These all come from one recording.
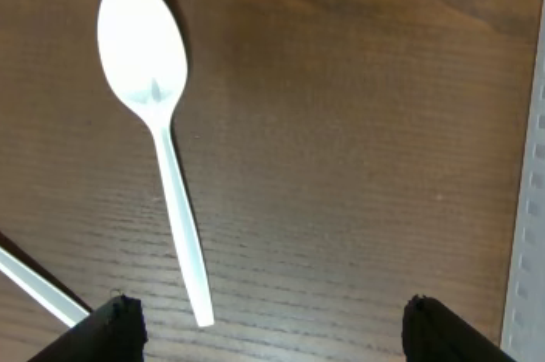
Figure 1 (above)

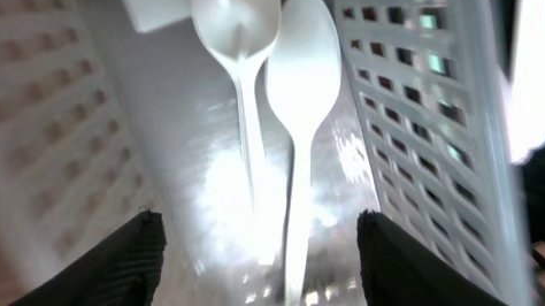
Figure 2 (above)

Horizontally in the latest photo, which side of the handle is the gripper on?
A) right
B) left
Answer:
B
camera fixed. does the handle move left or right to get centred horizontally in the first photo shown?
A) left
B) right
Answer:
B
